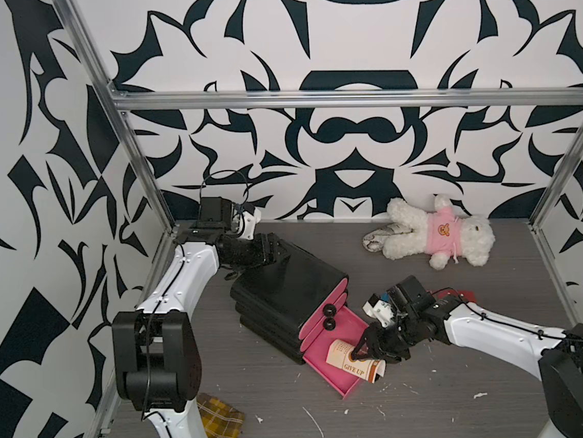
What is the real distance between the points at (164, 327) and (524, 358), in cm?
47.3
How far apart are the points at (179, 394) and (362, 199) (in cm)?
84.3
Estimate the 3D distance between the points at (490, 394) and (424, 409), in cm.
16.3
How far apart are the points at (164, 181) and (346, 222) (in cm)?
55.6
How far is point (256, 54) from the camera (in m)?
0.88
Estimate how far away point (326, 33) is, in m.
0.85
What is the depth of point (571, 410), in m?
0.47
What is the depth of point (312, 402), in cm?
88.2
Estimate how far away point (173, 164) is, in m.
1.10
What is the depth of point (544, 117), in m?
1.01
